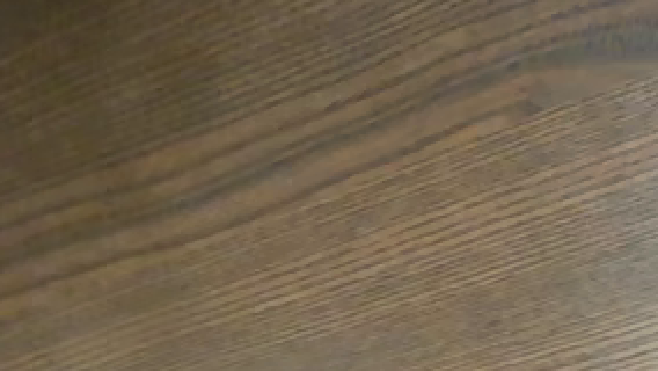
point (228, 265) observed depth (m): 0.229
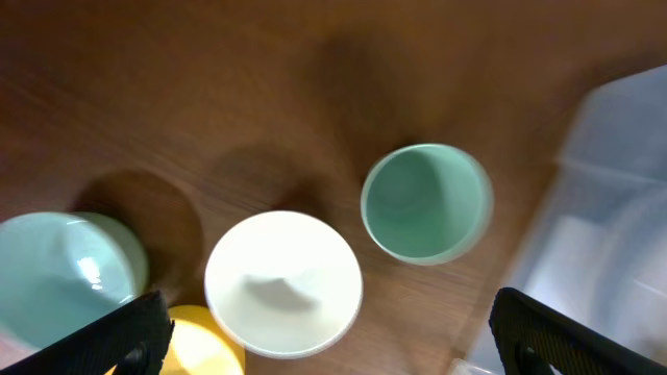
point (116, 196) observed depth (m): 0.297
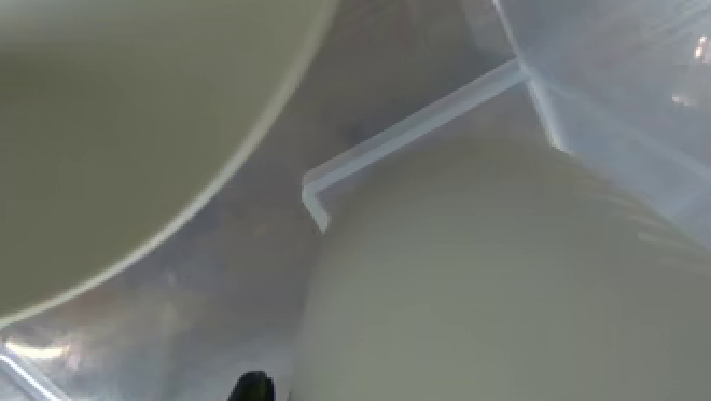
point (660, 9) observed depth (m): 0.191
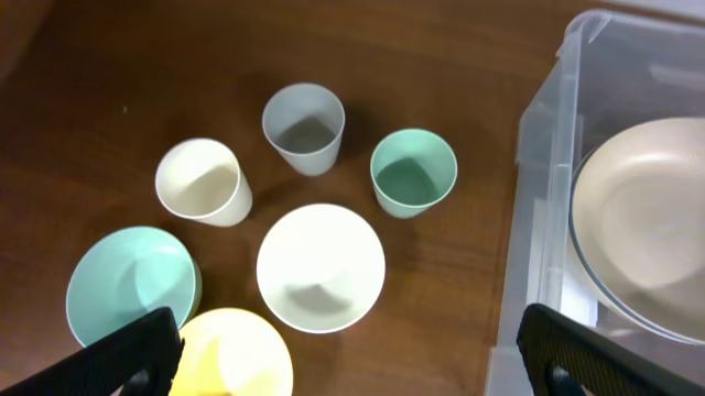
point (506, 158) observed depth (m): 0.417
